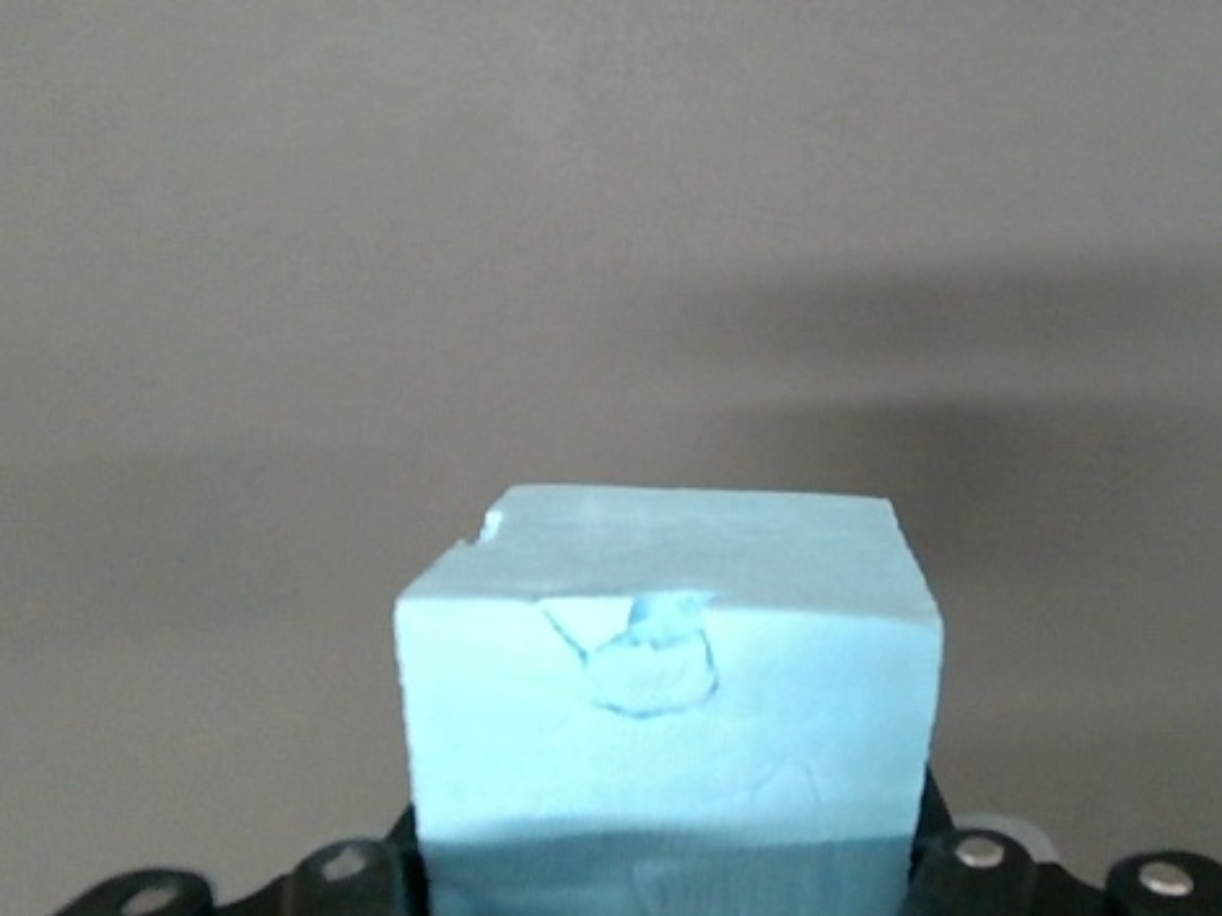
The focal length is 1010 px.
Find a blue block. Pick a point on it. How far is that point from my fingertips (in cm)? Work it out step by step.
Where the fingertips would meet: at (692, 806), depth ≈ 16.4 cm
Blue block: at (670, 688), depth ≈ 11.1 cm
Ahead = object depth - fingertip depth = 11.1 - 16.4 = -5.3 cm
Right of the fingertips ≈ 0.1 cm
Down from the fingertips ≈ -3.3 cm
Straight-line distance = √(ahead² + right² + down²) = √((-5.3)² + 0.1² + (-3.3)²) = 6.2 cm
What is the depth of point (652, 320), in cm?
36.0
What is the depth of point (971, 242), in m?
0.352
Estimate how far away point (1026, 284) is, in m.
0.356
